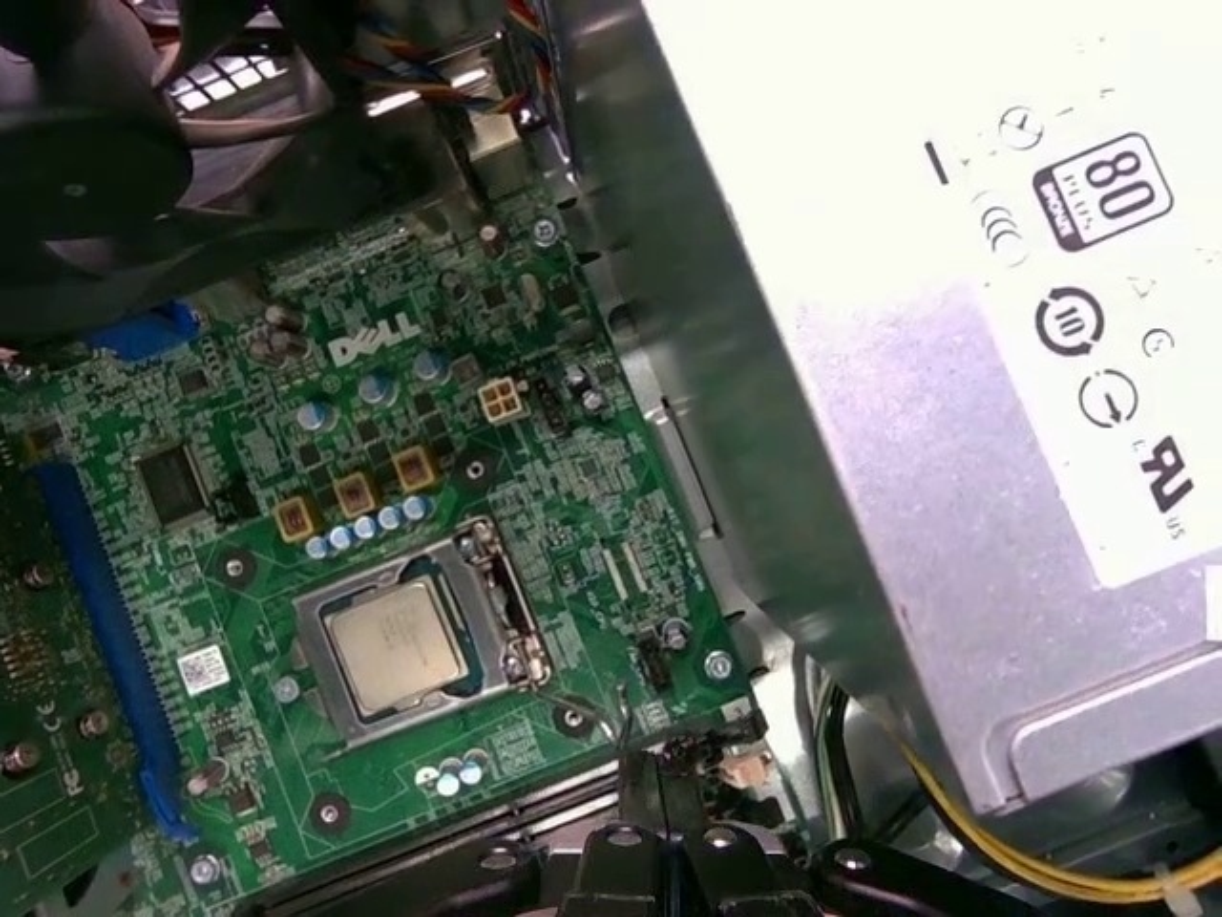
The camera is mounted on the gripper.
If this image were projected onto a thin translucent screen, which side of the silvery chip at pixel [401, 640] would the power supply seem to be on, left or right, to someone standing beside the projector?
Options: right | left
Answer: right
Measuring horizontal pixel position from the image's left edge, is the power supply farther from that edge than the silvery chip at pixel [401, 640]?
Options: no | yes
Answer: yes
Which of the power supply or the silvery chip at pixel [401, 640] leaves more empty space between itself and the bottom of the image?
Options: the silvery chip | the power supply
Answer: the power supply
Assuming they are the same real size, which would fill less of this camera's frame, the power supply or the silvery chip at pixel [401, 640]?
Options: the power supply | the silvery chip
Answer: the silvery chip
